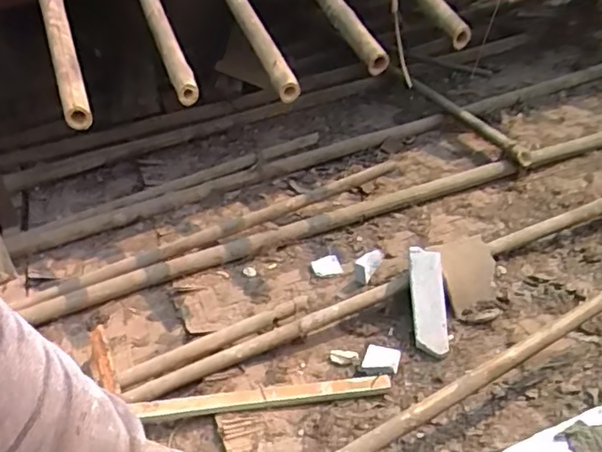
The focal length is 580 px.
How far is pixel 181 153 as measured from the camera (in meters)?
2.274

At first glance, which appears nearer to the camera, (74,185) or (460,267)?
(460,267)

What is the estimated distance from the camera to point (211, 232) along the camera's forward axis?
5.841 ft

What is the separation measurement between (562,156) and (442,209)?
1.771 ft

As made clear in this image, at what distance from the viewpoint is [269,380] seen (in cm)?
137.9

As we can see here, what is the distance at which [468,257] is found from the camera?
62.29 inches

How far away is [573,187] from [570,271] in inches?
17.82

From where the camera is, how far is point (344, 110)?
2662 mm

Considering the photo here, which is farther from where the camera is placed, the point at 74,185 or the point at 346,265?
the point at 74,185

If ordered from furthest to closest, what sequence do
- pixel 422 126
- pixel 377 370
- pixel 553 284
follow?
pixel 422 126 → pixel 553 284 → pixel 377 370

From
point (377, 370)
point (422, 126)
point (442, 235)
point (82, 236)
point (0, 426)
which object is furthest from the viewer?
point (422, 126)

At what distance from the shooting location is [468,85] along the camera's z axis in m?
2.627

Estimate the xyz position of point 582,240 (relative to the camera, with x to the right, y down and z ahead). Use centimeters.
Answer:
(81.0, 4.1, 167.8)

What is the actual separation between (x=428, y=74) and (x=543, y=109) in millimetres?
630

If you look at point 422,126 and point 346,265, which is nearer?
point 346,265

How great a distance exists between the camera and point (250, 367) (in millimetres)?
1379

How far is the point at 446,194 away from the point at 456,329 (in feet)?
1.886

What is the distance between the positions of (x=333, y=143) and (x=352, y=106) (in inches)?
20.72

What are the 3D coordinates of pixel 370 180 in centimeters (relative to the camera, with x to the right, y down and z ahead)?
(22.3, -14.7, 187.4)

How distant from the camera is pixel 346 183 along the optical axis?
1874 millimetres

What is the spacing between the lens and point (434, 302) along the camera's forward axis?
1.450m

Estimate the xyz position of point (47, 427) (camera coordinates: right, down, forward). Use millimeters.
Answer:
(-112, 89, 258)

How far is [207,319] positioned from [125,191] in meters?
0.879
